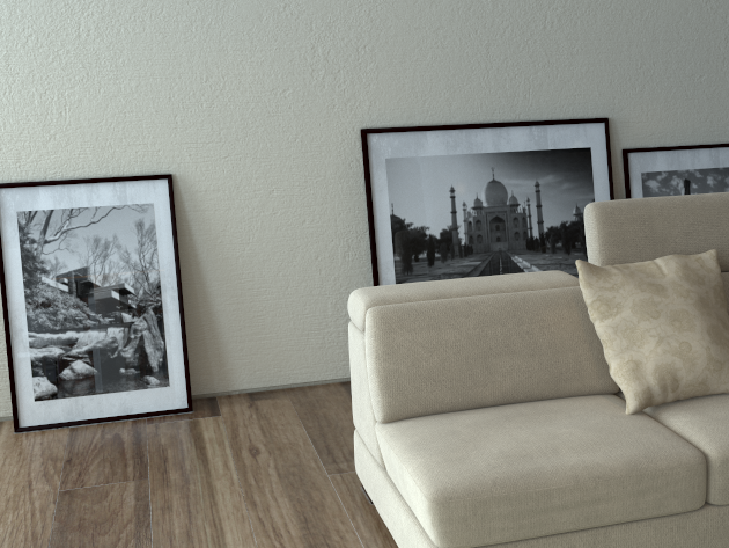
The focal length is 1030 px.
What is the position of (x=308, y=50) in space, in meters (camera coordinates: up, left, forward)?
(0.95, 0.24, 4.41)

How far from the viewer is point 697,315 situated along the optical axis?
3029 millimetres

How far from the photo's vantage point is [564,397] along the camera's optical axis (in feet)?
10.2

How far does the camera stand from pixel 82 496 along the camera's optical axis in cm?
356

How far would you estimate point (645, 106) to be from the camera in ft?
15.7

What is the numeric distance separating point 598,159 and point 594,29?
0.59m

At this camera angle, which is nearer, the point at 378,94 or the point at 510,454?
the point at 510,454

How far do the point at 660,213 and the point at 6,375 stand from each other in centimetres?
275

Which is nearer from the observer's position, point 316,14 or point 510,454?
point 510,454

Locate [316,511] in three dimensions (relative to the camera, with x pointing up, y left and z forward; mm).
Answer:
(-764, 153, 3322)

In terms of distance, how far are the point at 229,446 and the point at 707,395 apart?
183 centimetres

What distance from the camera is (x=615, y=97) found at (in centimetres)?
475

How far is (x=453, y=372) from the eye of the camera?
3.02 meters

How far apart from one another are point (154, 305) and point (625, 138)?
7.50 ft

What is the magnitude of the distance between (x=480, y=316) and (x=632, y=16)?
7.42 ft

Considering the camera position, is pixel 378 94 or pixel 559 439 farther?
pixel 378 94

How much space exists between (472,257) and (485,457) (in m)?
2.04

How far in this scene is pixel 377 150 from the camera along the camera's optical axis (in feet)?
14.8

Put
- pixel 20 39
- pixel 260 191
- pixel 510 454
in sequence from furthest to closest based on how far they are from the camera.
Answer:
pixel 260 191
pixel 20 39
pixel 510 454

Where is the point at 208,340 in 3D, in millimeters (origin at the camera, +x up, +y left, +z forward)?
(-288, 674, 4543)

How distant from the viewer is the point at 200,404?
4.48 meters

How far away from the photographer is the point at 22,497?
3.59m

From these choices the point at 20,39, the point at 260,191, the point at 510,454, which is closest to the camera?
the point at 510,454
